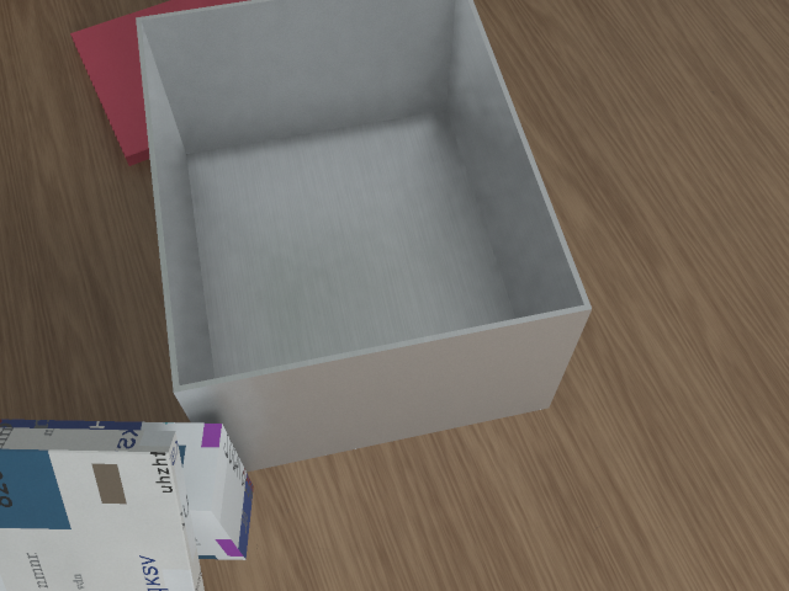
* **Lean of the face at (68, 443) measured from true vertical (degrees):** 64
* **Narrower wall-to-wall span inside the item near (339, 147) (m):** 0.148
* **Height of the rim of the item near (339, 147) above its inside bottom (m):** 0.095
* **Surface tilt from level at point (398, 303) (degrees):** 0
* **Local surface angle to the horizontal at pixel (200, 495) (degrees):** 0
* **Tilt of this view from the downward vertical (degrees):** 29
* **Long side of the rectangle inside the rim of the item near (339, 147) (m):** 0.184
